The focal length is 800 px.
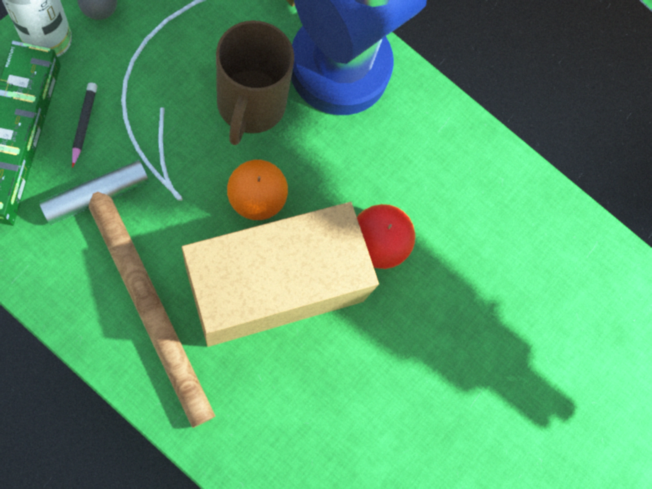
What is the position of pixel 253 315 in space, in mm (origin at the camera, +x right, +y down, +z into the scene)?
(-68, 67, 748)

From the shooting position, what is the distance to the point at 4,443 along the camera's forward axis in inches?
58.32

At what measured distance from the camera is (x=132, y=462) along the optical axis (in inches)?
59.07

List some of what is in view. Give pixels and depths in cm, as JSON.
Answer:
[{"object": "pen", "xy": [83, 121], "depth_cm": 86.0}, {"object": "hammer", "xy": [134, 275], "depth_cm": 80.8}, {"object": "mug", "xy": [253, 67], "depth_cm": 89.9}, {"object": "box", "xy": [22, 117], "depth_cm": 82.4}]

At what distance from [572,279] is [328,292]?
0.303 m

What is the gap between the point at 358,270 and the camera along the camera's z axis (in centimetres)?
77.2

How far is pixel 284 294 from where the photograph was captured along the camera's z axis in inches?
29.79

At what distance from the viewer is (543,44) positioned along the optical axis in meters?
1.850

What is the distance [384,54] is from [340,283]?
28.9 centimetres

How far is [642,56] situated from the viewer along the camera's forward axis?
73.83 inches

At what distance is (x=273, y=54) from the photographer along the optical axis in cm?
85.8

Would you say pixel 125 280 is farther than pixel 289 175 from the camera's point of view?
No

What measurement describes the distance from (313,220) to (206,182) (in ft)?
0.509

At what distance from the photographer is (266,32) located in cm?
82.3

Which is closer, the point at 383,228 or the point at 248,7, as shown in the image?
the point at 383,228

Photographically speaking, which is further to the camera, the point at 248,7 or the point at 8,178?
the point at 248,7

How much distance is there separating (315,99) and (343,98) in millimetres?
31

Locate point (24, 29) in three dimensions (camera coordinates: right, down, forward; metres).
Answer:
(-0.310, -0.221, 0.822)
